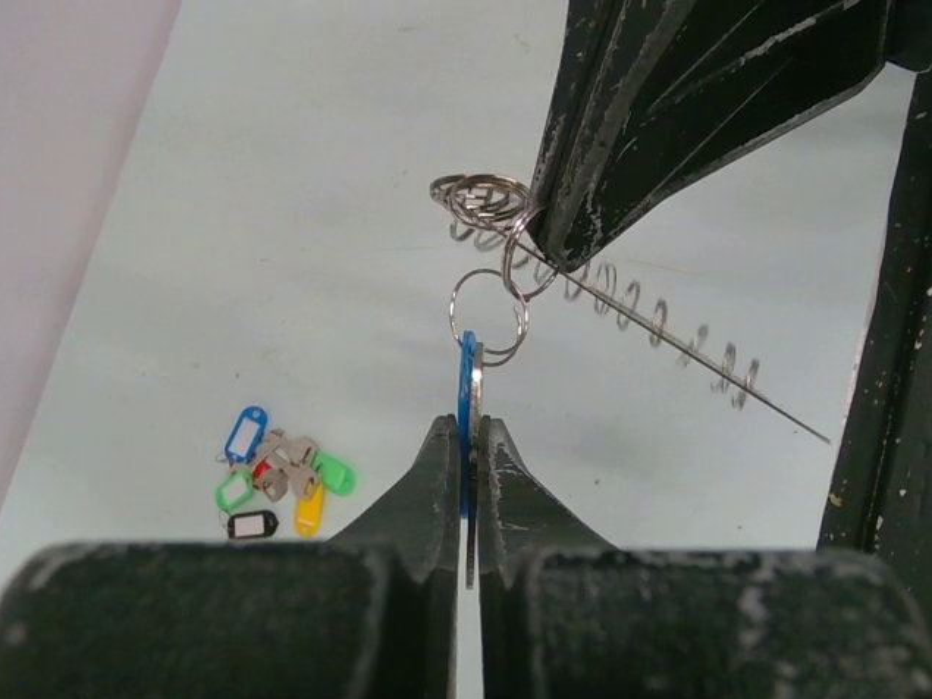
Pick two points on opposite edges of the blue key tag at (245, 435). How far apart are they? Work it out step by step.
Real size ≈ 5.0 cm
Edge pixels: (232, 463), (260, 407)
Apparent size = √((260 - 232)² + (463 - 407)²) = 63 px
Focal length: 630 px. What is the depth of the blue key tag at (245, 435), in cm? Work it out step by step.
Distance from the camera = focal length × real size / apparent size = 630 × 5.0 / 63 = 50.0 cm
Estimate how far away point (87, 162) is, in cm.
64.3
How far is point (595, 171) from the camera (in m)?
0.128
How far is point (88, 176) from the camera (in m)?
0.646
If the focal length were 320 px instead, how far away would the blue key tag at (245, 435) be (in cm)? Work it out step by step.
Distance from the camera = focal length × real size / apparent size = 320 × 5.0 / 63 = 25.4 cm
